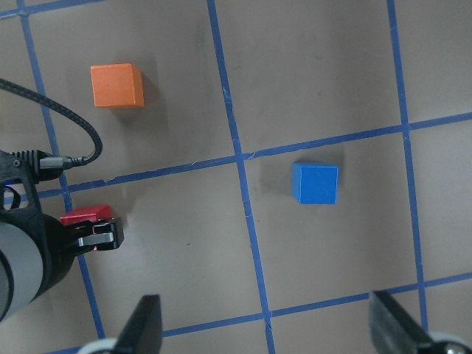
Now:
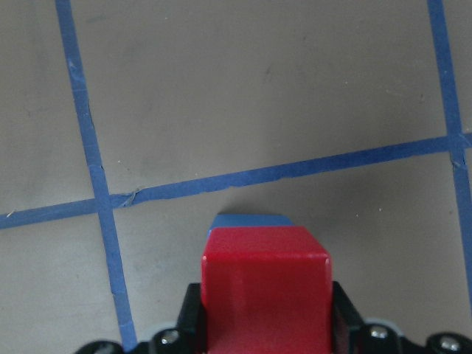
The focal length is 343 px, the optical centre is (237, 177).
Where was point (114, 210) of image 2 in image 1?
[244, 161]
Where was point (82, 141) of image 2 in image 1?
[229, 127]
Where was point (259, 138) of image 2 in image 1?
[314, 126]
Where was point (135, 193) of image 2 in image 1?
[255, 152]
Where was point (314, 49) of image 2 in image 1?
[341, 83]
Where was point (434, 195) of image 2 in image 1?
[394, 152]
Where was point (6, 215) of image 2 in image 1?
[191, 164]
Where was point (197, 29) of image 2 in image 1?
[286, 73]
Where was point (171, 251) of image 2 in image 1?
[271, 180]
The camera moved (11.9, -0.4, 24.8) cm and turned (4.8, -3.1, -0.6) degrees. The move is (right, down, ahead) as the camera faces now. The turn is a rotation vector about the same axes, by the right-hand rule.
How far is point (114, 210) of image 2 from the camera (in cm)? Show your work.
Same point in image 1: (244, 161)
Lens distortion: small
With the camera's turn undone = (244, 161) rotated by (-4.8, 3.1, 0.6) degrees = (263, 190)
Parallax in x = 263 - 114 = 149 px
Pixels from centre = 263 - 237 = 26 px
Depth = (focal length * move right - pixels from centre * move ahead) / parallax = (343 * 11.9 - 26 * 24.8) / 149 = (4081.7 - 644.8) / 149 = 3436.9 / 149 = 23.1 cm
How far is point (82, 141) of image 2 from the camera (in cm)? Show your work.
Same point in image 1: (229, 127)
Lens distortion: small
With the camera's turn undone = (229, 127) rotated by (-4.8, 3.1, 0.6) degrees = (248, 156)
Parallax in x = 248 - 82 = 166 px
Pixels from centre = 248 - 237 = 11 px
Depth = (focal length * move right - pixels from centre * move ahead) / parallax = (343 * 11.9 - 11 * 24.8) / 166 = (4081.7 - 272.8) / 166 = 3808.9 / 166 = 22.9 cm
